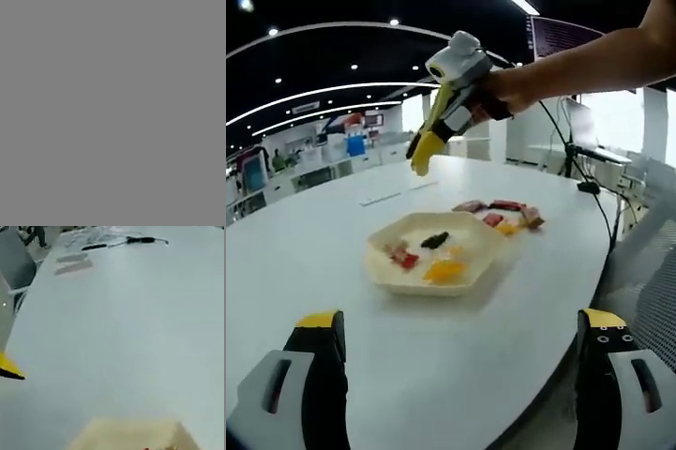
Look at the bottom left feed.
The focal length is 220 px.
How far into the scene is the surface at (67, 405), counting from the camera? A rough figure will do. Tell me briefly. -> Somewhere near 0.33 m.
Depth of the surface at (7, 417) from the viewer? A rough figure will do. Tell me briefly. -> 0.33 m, roughly.
I want to know how far the surface at (213, 322) is from the surface at (150, 432). A rough figure will do. Tell me briefly. -> Close to 0.30 m.
Say the depth of the surface at (213, 322). A rough figure will do. Answer in a sentence. -> The surface at (213, 322) sits about 0.44 m away.
I'd like the distance from the camera to the surface at (22, 283). A rough figure will do. Tell me briefly. -> About 1.32 m.
Tell me which of the surface at (150, 432) and the surface at (72, 353) is more distant from the lens. Answer in a sentence. -> The surface at (72, 353) is deeper.
